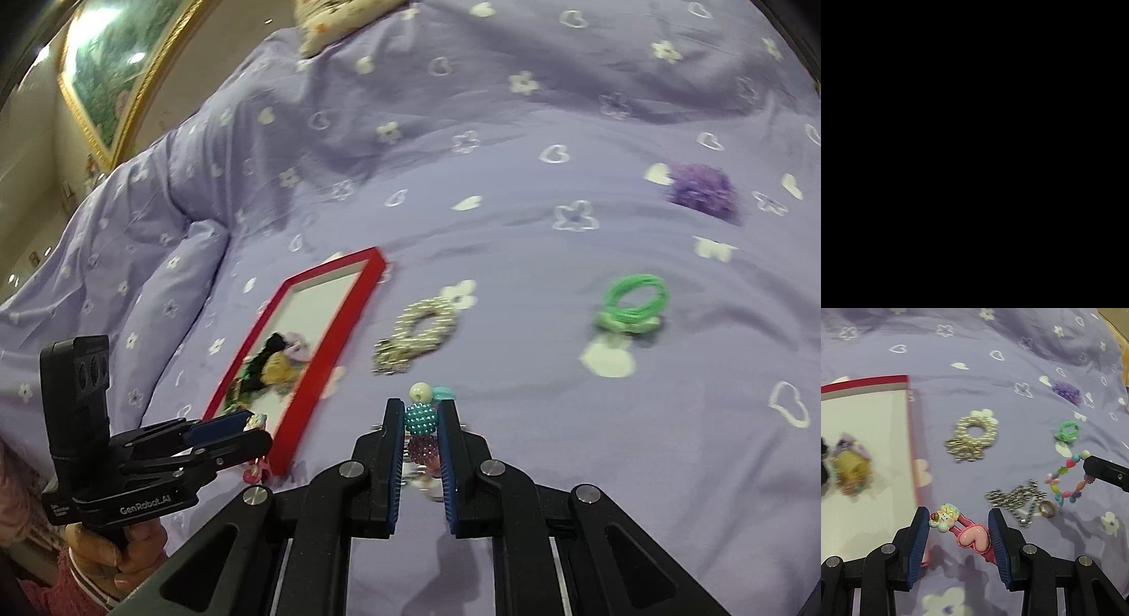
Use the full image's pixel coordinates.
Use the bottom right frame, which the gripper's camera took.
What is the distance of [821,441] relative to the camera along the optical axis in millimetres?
184

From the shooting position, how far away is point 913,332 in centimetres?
37.4

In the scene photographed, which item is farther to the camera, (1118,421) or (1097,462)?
(1118,421)

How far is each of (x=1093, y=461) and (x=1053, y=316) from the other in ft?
1.897

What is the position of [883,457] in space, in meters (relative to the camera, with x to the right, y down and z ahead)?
(-0.109, -0.005, 0.213)

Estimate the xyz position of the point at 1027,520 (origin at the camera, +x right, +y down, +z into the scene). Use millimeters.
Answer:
(60, 67, 207)

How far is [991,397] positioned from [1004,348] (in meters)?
0.244

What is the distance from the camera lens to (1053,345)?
1.632ft

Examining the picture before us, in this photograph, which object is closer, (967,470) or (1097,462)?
(1097,462)

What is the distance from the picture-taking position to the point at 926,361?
0.343 meters

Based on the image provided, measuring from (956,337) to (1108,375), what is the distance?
641mm

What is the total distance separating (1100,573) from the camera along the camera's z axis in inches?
2.24

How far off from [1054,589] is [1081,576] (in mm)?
15

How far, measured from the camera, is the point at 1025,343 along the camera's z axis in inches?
19.17

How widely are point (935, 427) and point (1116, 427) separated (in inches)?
24.71

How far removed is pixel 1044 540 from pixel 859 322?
560mm

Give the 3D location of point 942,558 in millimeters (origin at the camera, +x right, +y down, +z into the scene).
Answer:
(-29, 89, 160)

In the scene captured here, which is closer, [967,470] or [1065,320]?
[967,470]

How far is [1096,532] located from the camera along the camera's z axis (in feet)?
0.679

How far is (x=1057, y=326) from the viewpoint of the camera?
18.44 inches

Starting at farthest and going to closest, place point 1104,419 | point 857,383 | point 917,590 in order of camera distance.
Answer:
point 1104,419 > point 857,383 > point 917,590

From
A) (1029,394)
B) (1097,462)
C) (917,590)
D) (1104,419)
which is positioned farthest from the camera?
(1104,419)

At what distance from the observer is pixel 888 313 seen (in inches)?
12.83
